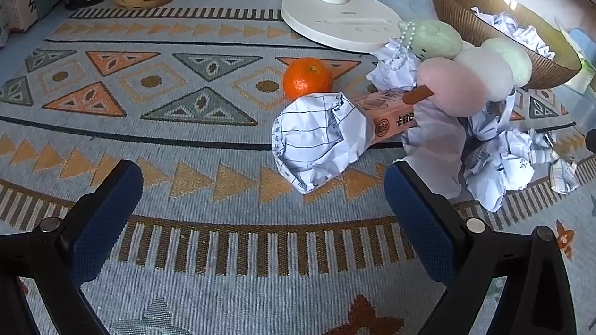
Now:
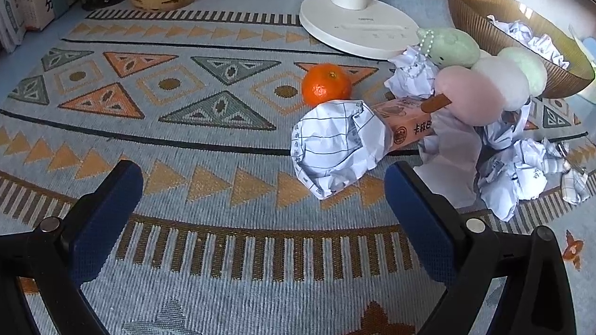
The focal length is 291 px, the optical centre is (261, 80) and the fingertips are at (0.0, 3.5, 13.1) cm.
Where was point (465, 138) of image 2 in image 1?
[449, 130]
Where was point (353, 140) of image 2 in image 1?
[333, 133]
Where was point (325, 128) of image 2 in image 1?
[304, 121]
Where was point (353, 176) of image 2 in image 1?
[335, 170]
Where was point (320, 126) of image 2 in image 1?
[300, 120]
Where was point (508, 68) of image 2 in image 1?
[492, 59]
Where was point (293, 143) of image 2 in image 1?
[273, 138]
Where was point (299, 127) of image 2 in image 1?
[279, 121]
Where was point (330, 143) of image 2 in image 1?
[311, 137]
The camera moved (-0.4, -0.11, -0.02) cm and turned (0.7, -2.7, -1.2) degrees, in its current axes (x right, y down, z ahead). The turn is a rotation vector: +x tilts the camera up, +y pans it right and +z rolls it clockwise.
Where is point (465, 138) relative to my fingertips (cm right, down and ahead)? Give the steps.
Same point in image 1: (449, 130)
Lens distortion: too large to triangulate
Estimated depth ~ 14.3 cm
Right of the camera ~ 12.5 cm
Down from the camera ~ 3.6 cm
From the fingertips = (right, down, depth) - fingertips = (12.5, 3.6, 14.3) - (0.0, 3.5, 13.1) = (12.5, 0.1, 1.2) cm
Is that point where the fingertips would close? no
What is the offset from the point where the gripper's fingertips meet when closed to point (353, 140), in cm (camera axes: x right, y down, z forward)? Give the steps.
Same point in image 1: (333, 133)
Lens distortion: small
With the camera's turn undone = (333, 133) rotated by (-0.7, 2.7, 1.2) degrees = (347, 139)
Disparity in x = 347 - 353 = -6 px, too small to triangulate
Estimated depth ~ 14.9 cm
Right of the camera ~ 4.9 cm
Down from the camera ~ 3.3 cm
From the fingertips = (right, down, depth) - fingertips = (4.9, 3.3, 14.9) - (0.0, 3.5, 13.1) = (4.9, -0.2, 1.8) cm
Is that point where the fingertips would close? no
